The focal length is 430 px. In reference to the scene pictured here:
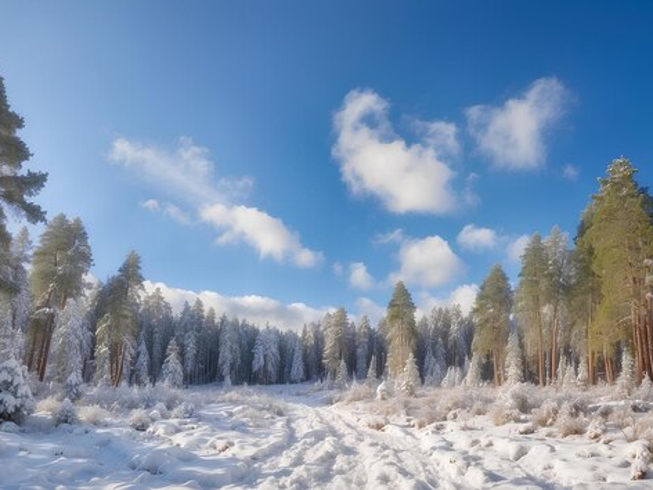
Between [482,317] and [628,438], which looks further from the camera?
[482,317]

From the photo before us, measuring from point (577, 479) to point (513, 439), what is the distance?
3390 mm

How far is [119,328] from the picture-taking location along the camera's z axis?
39.2 m

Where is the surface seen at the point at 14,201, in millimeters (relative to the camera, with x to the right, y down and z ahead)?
(-11821, -1657, 17256)

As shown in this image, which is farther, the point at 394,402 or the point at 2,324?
the point at 2,324

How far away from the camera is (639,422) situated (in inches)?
415

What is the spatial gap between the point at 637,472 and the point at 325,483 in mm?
5925

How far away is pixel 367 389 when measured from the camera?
3215cm

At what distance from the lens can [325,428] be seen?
54.4ft

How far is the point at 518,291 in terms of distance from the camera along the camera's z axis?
118 feet

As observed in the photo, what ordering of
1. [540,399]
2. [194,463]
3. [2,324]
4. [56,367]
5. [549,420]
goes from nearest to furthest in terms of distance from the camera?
[194,463]
[549,420]
[540,399]
[2,324]
[56,367]

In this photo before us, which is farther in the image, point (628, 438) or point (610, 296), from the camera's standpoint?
point (610, 296)

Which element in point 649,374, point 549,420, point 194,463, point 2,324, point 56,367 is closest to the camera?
point 194,463

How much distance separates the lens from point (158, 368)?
73.0 meters

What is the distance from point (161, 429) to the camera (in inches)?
526

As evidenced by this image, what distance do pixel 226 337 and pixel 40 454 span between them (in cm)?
7104

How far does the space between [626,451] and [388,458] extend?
5.21 meters

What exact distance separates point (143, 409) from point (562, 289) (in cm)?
2977

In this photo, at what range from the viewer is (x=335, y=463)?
1053 cm

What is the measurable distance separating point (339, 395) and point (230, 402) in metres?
13.3

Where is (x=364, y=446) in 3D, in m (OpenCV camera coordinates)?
(1.14, 5.89, 12.64)

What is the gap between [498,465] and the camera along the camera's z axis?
941cm

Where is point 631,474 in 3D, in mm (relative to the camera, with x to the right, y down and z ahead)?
(5795, 4342, 7885)
